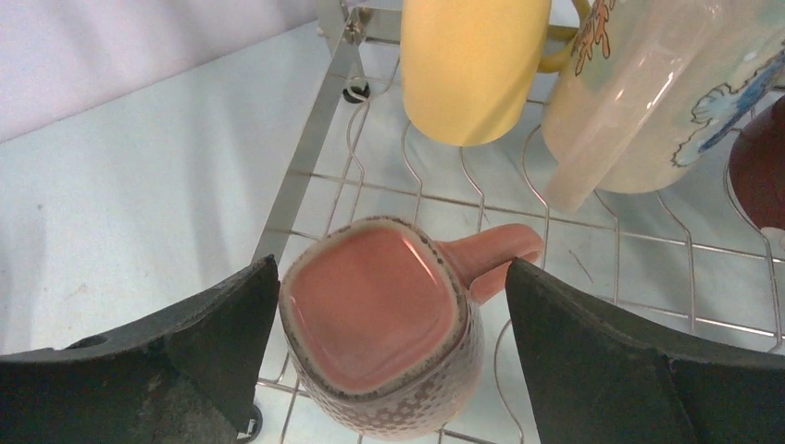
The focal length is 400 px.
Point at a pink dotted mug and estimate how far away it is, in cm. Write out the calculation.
Position in the image: (384, 324)
Endpoints: (337, 421), (426, 235)
Apparent size = √((426 − 337)² + (421 − 235)²) = 206 px
Physical size ≈ 6.7 cm
Distance from the camera = focal length × physical size ÷ apparent size = 400 × 6.7 ÷ 206 = 13.0 cm
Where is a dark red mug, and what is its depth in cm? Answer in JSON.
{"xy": [759, 176], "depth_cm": 21.0}
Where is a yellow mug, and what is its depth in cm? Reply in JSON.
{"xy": [472, 65], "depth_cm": 20.1}
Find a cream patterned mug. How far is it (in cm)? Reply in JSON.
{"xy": [648, 102], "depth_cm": 15.1}
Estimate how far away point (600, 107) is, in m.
0.16
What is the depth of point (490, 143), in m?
0.31
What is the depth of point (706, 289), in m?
0.25
